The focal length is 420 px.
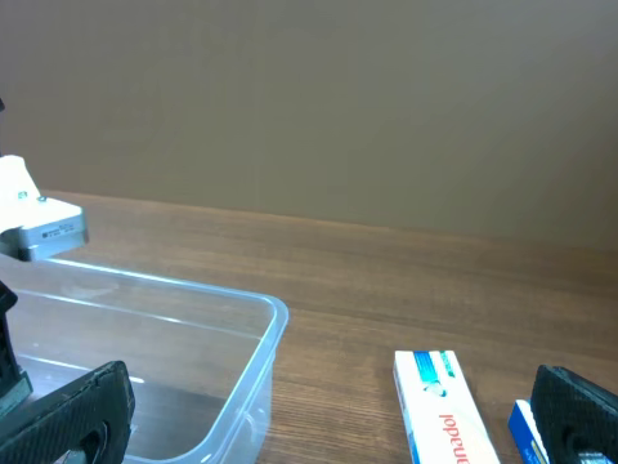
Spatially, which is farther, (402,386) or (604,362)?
(604,362)

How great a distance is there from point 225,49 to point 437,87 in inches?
11.15

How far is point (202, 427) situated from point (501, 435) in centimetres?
22.1

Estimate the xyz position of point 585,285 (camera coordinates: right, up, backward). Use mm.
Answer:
(344, -67, -491)

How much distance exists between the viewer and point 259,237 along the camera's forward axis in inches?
23.20

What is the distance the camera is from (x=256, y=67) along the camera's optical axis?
565 millimetres

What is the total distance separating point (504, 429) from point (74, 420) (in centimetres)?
32.0

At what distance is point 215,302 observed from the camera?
0.944ft

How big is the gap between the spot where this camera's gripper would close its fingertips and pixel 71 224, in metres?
0.23

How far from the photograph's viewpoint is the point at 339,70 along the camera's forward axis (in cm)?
54.5

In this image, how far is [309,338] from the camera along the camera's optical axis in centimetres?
39.8

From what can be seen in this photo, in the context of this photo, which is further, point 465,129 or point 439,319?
point 465,129

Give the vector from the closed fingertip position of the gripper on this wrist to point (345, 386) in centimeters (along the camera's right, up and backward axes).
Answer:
(2.3, -9.3, -25.0)

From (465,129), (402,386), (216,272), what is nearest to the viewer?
(402,386)

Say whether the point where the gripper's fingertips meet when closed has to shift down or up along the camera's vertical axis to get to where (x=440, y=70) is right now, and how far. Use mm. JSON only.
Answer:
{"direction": "up", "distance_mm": 241}

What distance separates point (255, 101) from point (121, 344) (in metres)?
0.36

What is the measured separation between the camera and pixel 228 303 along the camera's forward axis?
28.3 centimetres

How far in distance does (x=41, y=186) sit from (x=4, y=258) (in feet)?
1.51

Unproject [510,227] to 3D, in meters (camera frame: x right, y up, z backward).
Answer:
(0.297, 0.007, -0.591)

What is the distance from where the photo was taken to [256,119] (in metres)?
0.60

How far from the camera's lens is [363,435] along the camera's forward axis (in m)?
0.30

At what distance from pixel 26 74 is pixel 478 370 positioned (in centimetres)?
72.0

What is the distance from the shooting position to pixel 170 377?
352mm

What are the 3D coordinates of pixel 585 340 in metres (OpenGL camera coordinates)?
(0.279, -0.110, -0.398)

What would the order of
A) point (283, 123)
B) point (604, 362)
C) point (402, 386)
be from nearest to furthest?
point (402, 386) < point (604, 362) < point (283, 123)

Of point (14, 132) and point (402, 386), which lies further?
point (14, 132)

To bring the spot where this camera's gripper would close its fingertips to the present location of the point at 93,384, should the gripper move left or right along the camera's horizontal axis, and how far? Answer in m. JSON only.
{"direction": "left", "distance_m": 0.048}
